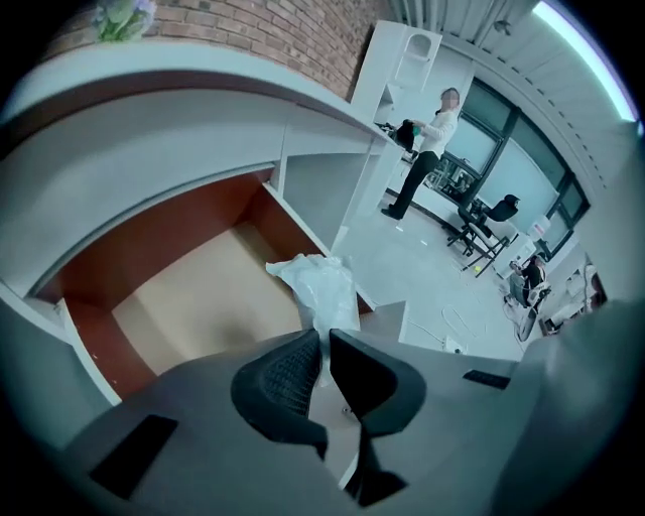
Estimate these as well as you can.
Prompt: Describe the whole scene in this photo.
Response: A black two-fingered gripper holds a crumpled, whitish piece of plastic beside an open drawer with reddish-brown inner sides. In the background, a person in a white top and dark trousers stands near a counter in a bright room with large windows. There is also a dark chair, a brick wall and some loose cables on the floor.

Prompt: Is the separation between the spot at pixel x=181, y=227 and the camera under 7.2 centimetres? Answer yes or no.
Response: no

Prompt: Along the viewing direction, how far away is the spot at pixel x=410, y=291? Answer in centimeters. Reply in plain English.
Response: It's about 106.3 centimetres away.

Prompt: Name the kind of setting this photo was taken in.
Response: An indoor room, like an office or lab

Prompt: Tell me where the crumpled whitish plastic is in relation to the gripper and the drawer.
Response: The crumpled plastic is between the tips of the gripper's fingers, at the edge of the open drawer.

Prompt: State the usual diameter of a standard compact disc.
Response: A standard compact disc is 12 centimetres in diameter.

